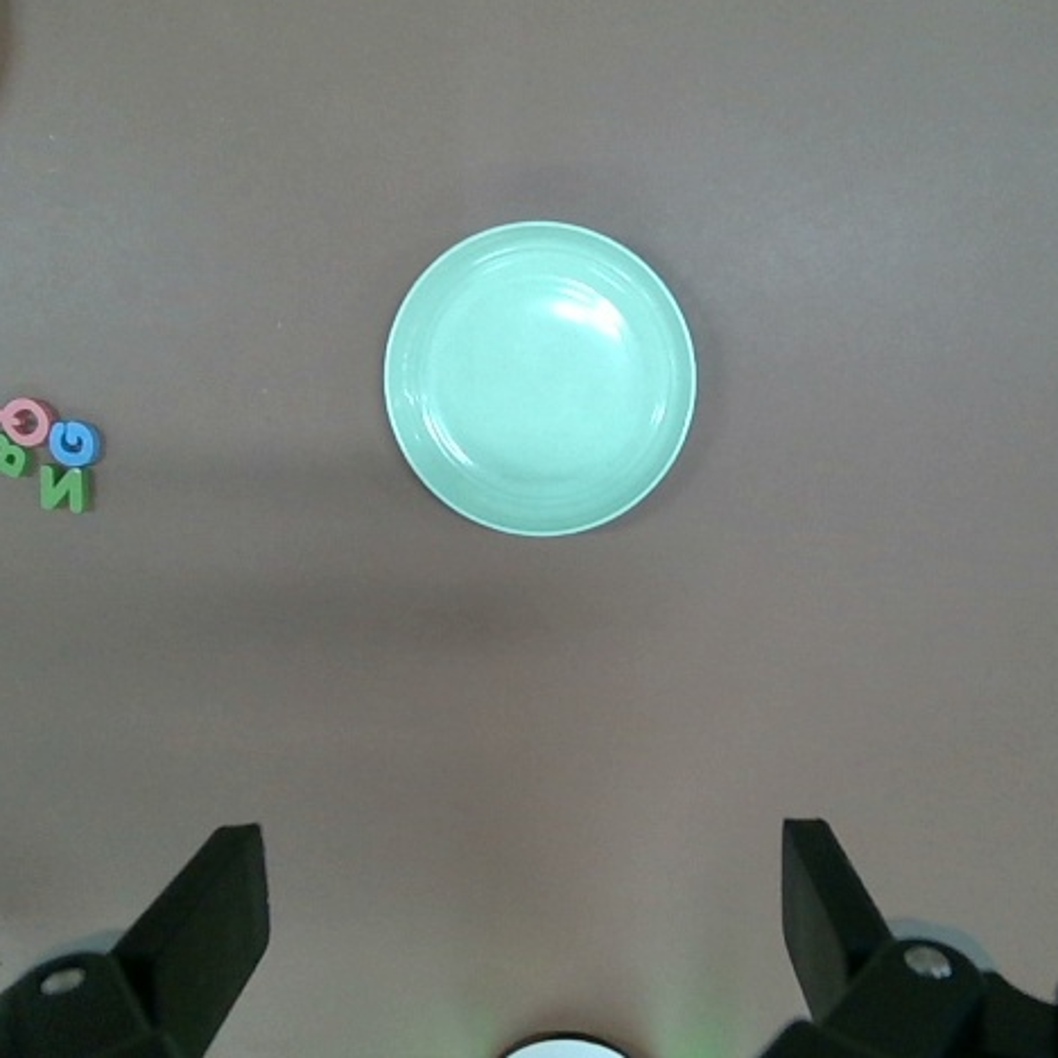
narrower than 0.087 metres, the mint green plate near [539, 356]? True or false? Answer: false
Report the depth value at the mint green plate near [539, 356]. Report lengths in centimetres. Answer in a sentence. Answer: The mint green plate near [539, 356] lies at roughly 57.4 centimetres from the camera.
